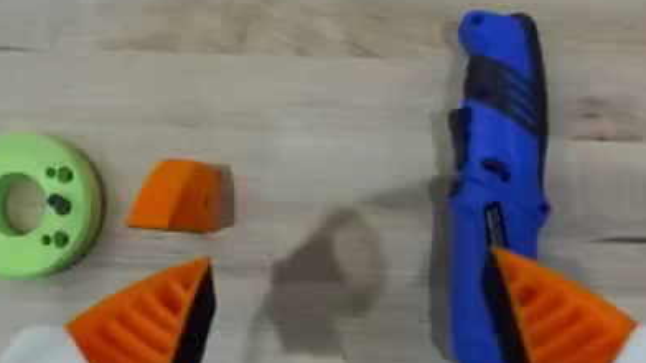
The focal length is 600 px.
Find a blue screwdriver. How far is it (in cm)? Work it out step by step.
Pixel: (495, 198)
Endpoints: (449, 214), (547, 214)
Size in pixels = 547 - 449 = 98 px
Physical size ≈ 5.5 cm
Distance = focal length * physical size / size in pixels = 600 * 5.5 / 98 = 33.7 cm
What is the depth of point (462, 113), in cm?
34.1
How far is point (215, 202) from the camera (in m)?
0.358
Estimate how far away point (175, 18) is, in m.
0.376
